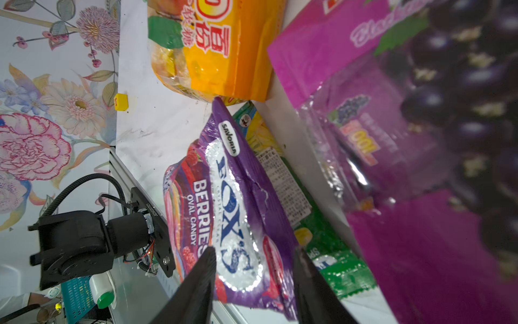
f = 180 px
In the photo, the green packet @ (346, 272) is found to the right of the gripper.
The approach depth from the fingertips to the purple packet @ (224, 208) is about 0.03 metres.
The horizontal and vertical correction to target the purple packet @ (224, 208) is 0.02 metres left and 0.00 metres up.
The approach depth from the fingertips to the orange-yellow packet @ (211, 37) is about 0.08 metres.
